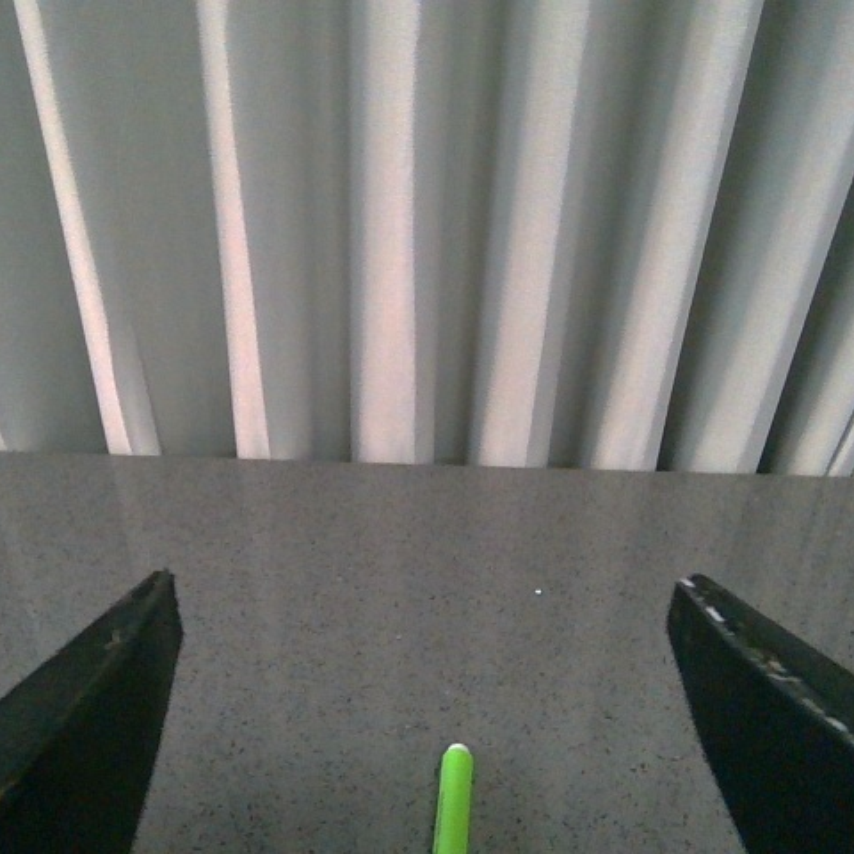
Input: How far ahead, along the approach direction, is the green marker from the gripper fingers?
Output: Roughly 14.7 centimetres.
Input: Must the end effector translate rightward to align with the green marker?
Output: Yep.
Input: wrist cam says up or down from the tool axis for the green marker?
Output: Down.
